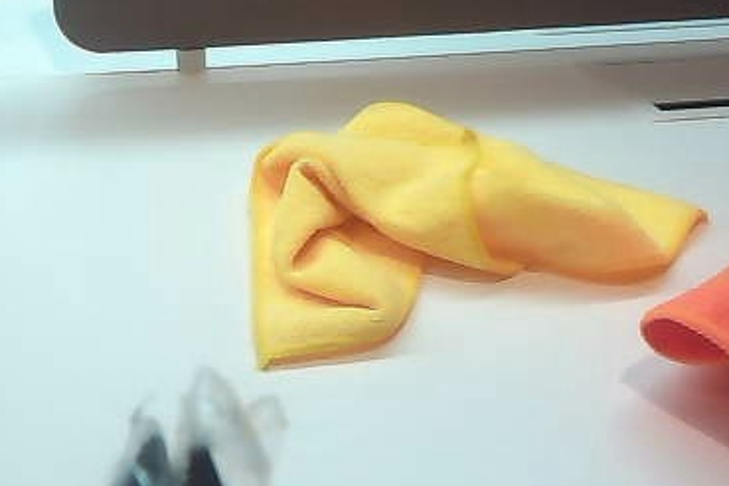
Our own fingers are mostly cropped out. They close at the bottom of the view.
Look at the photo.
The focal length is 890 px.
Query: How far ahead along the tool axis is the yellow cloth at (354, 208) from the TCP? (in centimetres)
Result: 31
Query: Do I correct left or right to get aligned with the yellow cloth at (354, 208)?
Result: right
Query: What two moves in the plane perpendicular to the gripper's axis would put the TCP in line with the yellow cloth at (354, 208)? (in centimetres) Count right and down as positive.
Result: [5, 18]
